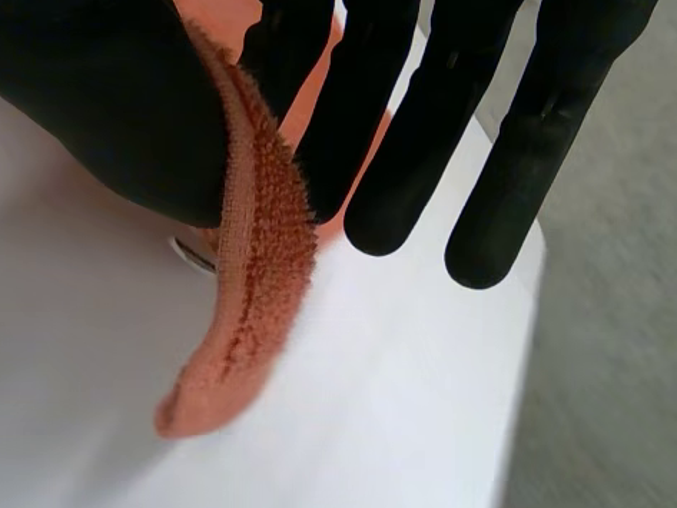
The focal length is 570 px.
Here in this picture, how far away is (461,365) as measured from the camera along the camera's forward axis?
0.383m

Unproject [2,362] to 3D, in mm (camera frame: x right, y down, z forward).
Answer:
(-103, 33, 165)

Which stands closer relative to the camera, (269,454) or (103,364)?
(103,364)

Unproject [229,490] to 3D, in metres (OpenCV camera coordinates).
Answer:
(-0.041, 0.089, 0.208)

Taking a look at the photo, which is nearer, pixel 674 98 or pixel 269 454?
pixel 269 454

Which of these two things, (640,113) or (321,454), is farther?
(640,113)

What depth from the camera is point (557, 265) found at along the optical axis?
716mm

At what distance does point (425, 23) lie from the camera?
0.644 m

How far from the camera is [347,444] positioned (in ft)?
0.876

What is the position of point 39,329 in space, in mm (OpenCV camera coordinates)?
(-98, 25, 178)

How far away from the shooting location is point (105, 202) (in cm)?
21.8

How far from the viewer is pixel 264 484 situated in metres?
0.222

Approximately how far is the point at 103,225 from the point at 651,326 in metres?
0.688

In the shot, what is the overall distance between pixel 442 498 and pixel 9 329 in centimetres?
23.8

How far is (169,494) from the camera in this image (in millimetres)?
189

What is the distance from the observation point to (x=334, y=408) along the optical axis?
271 mm

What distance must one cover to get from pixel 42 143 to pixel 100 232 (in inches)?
1.57

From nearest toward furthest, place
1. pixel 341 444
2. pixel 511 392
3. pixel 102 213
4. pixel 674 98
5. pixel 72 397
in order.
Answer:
pixel 72 397
pixel 102 213
pixel 341 444
pixel 511 392
pixel 674 98

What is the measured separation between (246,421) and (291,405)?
28 millimetres

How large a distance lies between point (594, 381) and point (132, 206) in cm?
71.3

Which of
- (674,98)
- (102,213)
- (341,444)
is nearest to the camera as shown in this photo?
(102,213)

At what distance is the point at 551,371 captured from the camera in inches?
30.86

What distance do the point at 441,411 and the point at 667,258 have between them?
0.457 m
